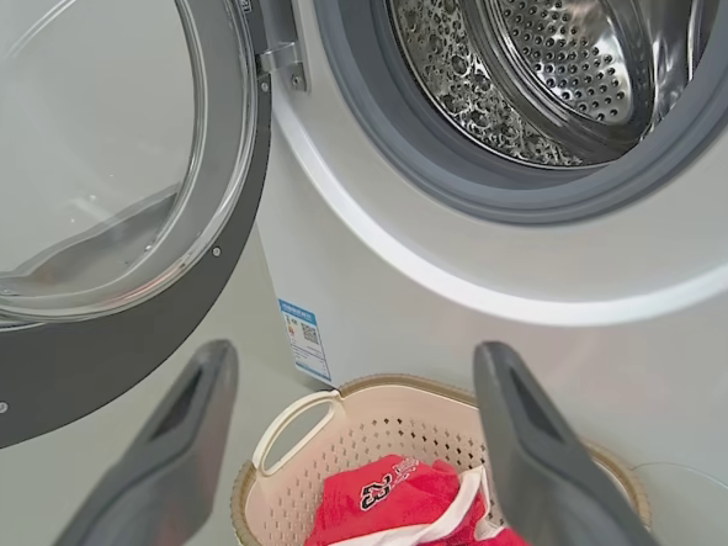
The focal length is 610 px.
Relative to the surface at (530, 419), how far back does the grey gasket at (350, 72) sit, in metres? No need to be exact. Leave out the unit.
0.42
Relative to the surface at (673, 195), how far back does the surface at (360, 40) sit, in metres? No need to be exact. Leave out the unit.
0.10
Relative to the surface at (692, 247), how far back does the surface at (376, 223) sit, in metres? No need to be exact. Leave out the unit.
0.18
